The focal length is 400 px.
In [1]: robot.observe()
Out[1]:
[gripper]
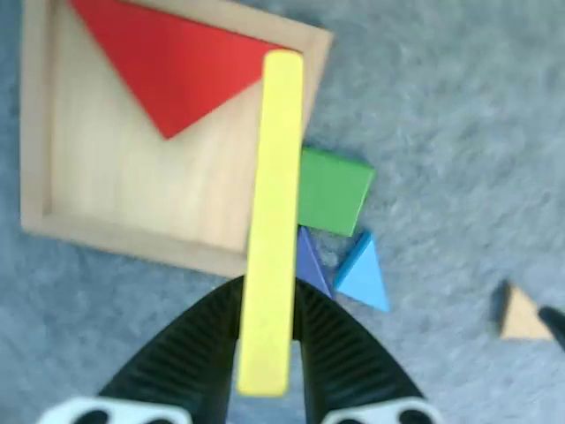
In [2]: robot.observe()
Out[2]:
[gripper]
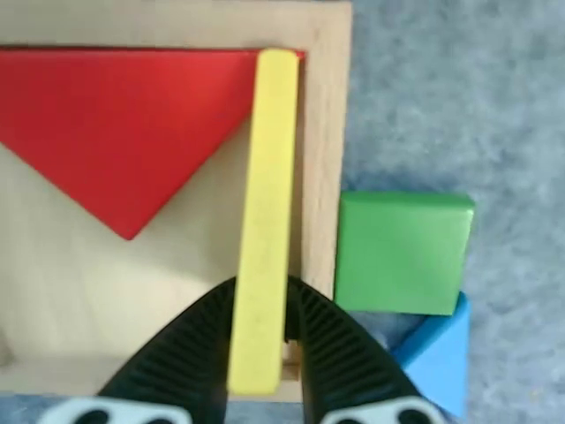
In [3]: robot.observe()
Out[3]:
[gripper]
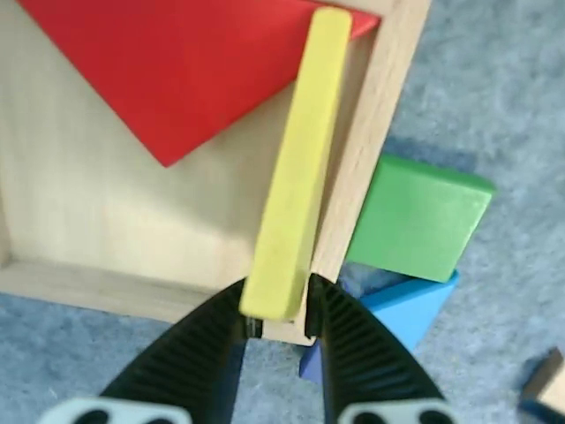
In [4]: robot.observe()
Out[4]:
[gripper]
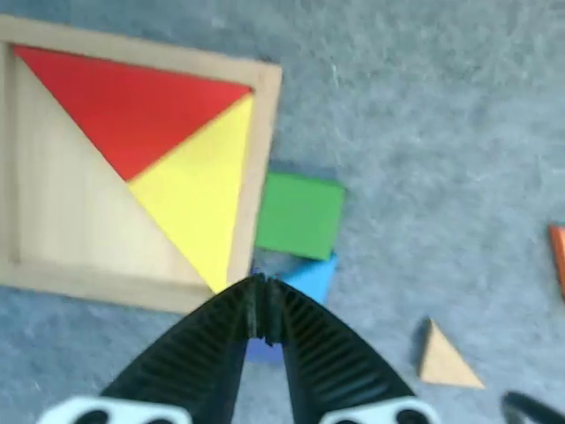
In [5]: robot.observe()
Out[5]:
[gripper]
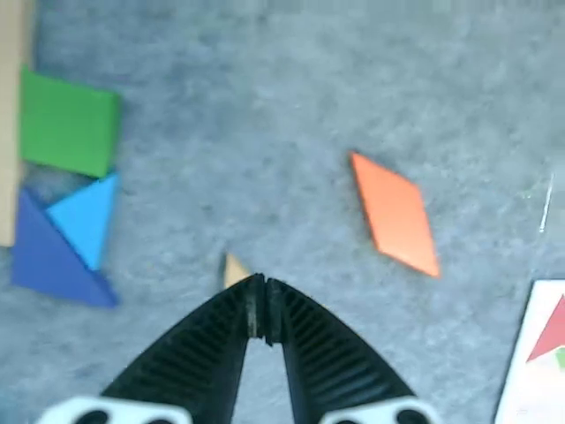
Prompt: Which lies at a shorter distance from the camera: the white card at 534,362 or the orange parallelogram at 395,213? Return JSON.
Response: {"value": "orange parallelogram"}

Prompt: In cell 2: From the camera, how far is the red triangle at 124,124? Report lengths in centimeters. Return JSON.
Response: {"value_cm": 9.5}

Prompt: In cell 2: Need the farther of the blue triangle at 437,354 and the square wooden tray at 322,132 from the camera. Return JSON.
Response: {"value": "blue triangle"}

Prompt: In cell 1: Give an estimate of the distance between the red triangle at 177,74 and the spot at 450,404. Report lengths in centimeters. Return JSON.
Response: {"value_cm": 24.0}

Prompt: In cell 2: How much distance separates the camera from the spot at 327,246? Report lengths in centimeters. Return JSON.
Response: {"value_cm": 10.7}

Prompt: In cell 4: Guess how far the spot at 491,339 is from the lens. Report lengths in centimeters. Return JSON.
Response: {"value_cm": 20.6}

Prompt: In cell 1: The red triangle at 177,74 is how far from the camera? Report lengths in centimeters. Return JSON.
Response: {"value_cm": 16.5}

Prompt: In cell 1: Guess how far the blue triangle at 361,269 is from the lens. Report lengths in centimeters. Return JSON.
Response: {"value_cm": 20.0}

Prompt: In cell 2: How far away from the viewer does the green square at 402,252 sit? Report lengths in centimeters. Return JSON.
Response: {"value_cm": 10.7}

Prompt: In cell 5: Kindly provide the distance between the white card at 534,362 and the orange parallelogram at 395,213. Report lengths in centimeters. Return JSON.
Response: {"value_cm": 12.4}

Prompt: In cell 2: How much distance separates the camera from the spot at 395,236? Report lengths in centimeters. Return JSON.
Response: {"value_cm": 10.5}

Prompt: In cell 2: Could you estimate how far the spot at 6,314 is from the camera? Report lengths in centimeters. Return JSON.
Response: {"value_cm": 12.9}

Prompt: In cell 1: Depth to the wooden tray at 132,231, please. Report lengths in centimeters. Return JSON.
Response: {"value_cm": 20.2}

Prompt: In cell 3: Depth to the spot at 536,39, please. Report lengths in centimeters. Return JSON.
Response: {"value_cm": 10.4}

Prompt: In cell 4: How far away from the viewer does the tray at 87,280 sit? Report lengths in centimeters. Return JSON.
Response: {"value_cm": 19.0}

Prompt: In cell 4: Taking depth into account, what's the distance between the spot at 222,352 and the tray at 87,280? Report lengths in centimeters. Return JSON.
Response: {"value_cm": 12.8}

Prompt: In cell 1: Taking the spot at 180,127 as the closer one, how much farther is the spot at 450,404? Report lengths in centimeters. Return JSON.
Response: {"value_cm": 7.2}

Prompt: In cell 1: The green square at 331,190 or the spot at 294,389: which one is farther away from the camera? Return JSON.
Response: {"value": "spot at 294,389"}

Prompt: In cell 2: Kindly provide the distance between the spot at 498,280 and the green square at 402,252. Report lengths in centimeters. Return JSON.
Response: {"value_cm": 3.7}

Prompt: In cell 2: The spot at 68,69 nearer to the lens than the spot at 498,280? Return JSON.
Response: {"value": true}

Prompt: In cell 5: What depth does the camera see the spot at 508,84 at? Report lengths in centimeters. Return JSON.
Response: {"value_cm": 17.6}

